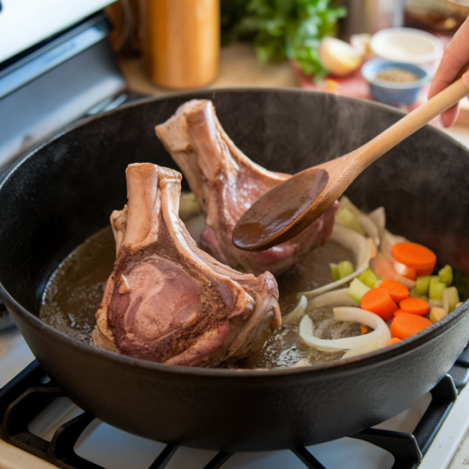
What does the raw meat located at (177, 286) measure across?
About 118 millimeters.

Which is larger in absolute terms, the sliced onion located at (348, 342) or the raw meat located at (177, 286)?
The raw meat.

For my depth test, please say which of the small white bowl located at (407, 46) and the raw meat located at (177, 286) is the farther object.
The small white bowl.

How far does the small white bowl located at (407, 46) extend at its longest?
About 104 millimeters.

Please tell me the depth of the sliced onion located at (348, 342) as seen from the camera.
About 699 millimeters.

